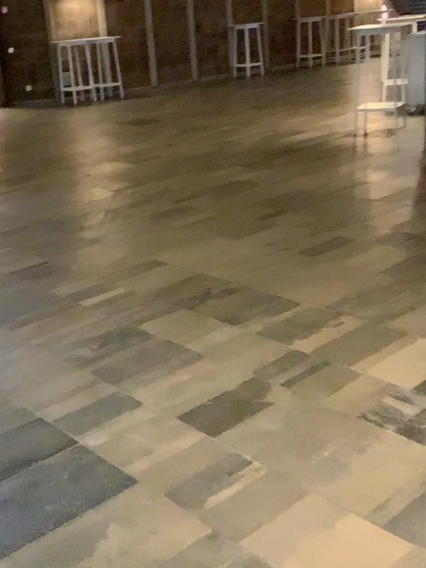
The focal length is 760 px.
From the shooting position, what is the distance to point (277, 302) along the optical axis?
3.97 m

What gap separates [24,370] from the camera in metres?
3.39

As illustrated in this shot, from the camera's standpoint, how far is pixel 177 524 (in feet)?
7.70

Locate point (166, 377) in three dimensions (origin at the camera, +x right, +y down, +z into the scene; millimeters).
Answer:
(-197, 396, 3254)

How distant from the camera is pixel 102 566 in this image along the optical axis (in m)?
2.19

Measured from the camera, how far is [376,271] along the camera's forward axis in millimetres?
4315

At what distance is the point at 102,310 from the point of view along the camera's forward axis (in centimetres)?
400

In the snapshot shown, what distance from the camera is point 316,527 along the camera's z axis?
229 cm

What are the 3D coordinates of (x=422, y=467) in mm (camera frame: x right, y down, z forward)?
(681, 591, 2549)

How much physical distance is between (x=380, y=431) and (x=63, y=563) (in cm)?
119

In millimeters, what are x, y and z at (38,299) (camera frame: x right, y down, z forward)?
(-969, 87, 4211)

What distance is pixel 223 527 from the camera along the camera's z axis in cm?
232

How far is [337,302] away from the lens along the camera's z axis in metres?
3.92
